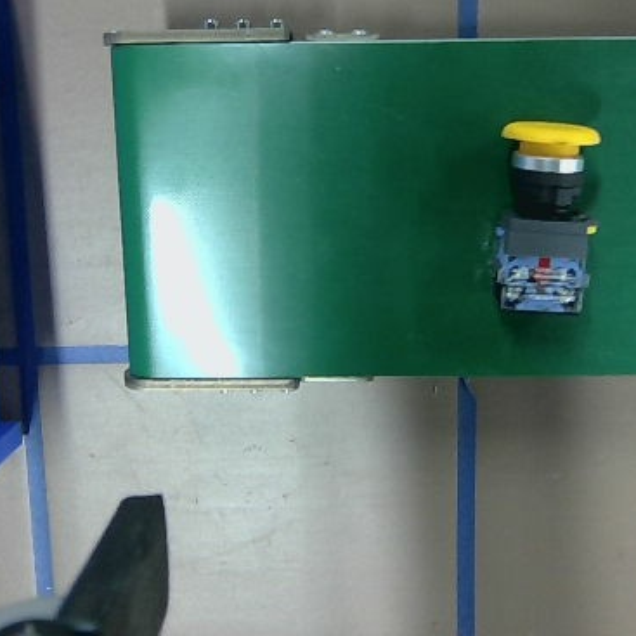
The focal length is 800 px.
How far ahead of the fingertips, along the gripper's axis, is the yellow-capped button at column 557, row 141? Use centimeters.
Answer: around 18.9 cm
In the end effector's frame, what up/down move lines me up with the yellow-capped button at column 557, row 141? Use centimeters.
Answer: 7.1 cm up
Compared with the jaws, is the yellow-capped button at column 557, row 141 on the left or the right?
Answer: right
